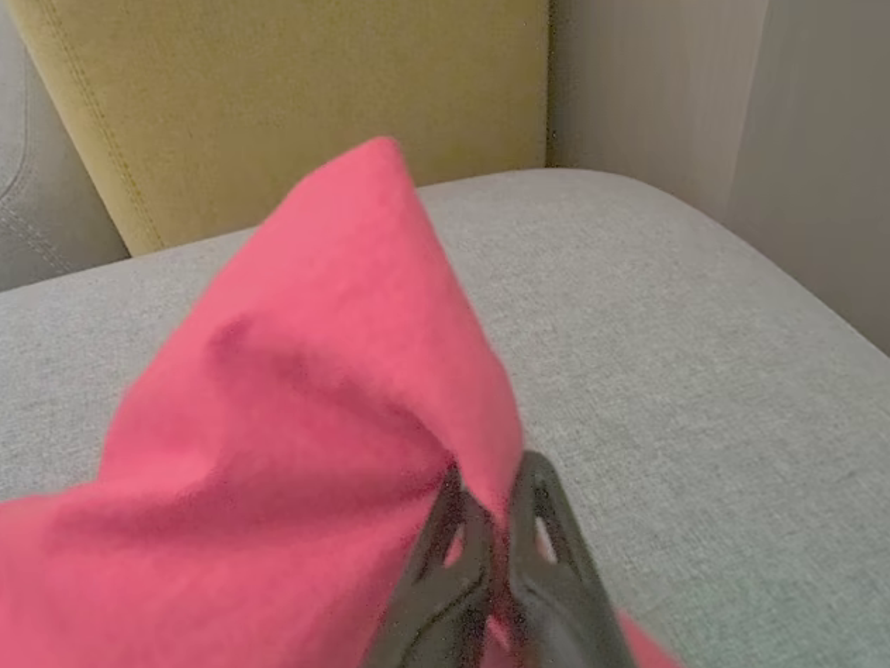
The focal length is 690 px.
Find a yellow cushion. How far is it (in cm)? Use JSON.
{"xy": [280, 7], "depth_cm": 36.4}
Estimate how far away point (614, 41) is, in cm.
42.8
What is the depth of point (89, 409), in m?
0.25
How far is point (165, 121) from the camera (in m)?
0.39
